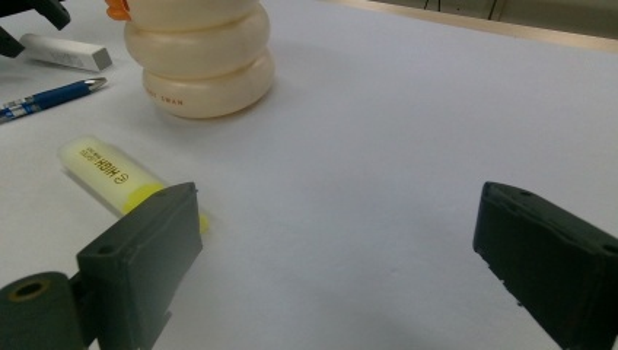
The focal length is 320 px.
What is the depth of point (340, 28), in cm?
35.5
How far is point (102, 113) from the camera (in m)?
0.249
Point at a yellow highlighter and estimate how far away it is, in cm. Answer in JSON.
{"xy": [94, 159], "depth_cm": 18.7}
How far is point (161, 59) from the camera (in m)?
0.199
